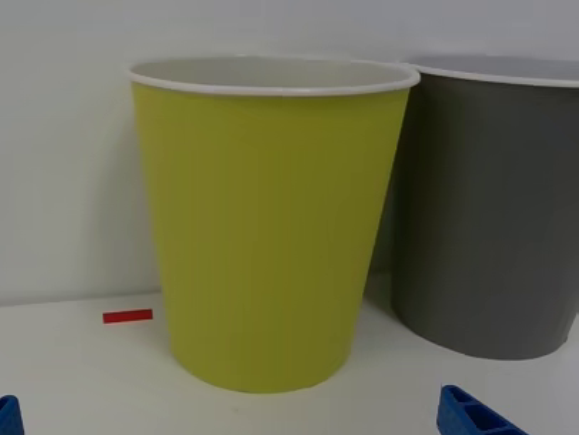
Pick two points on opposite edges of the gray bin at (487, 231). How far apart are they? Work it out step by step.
Actual size ≈ 28.1 cm
Edge pixels: (485, 57), (485, 357)
Size in the image = 357 - 57 = 300 px
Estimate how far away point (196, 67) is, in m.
0.47
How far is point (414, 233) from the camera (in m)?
0.47
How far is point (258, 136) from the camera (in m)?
0.32
